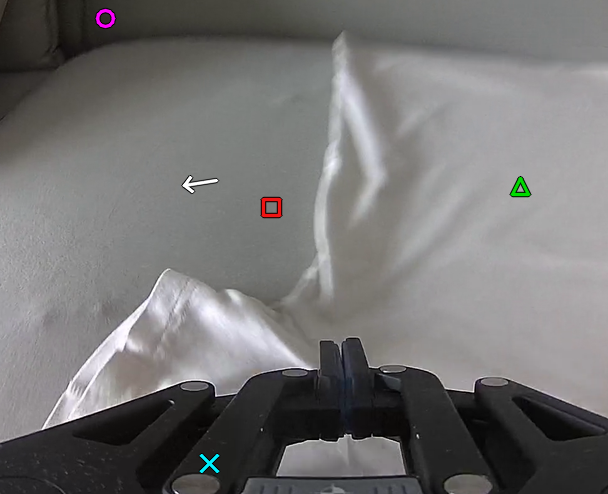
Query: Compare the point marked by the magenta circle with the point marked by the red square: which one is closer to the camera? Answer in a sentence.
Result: Between the point marked by the magenta circle and the point marked by the red square, the one closer to the camera is the point marked by the red square.
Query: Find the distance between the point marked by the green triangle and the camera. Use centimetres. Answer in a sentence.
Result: From the viewpoint of this photo, the point marked by the green triangle is 28.9 centimeters away.
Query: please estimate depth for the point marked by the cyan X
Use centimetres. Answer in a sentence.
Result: The depth of the point marked by the cyan X is 6.6 centimeters.
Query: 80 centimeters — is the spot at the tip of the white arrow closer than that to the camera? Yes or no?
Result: Yes.
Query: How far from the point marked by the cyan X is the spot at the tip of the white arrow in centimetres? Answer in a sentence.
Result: The straight-line distance between the spot at the tip of the white arrow and the point marked by the cyan X is 26.7 centimeters.
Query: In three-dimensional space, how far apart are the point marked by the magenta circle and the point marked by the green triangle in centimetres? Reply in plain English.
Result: Straight-line distance, the point marked by the magenta circle to the point marked by the green triangle: 53.3 centimeters.
